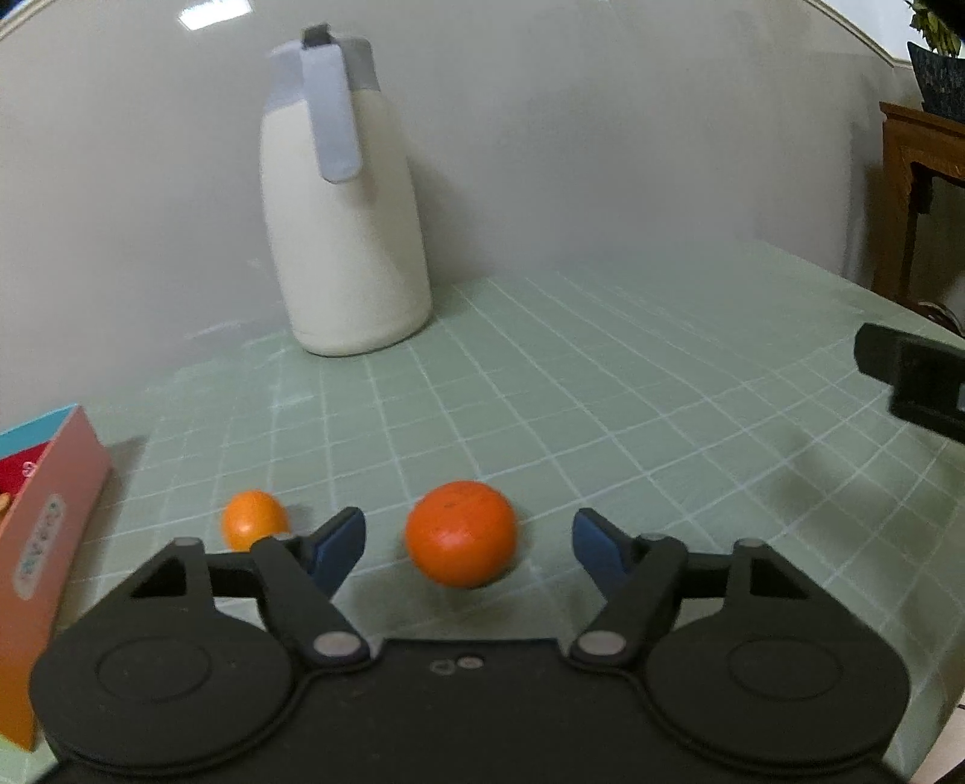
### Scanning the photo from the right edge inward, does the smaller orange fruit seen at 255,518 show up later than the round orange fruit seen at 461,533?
yes

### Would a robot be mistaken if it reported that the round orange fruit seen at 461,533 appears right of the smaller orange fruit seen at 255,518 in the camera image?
no

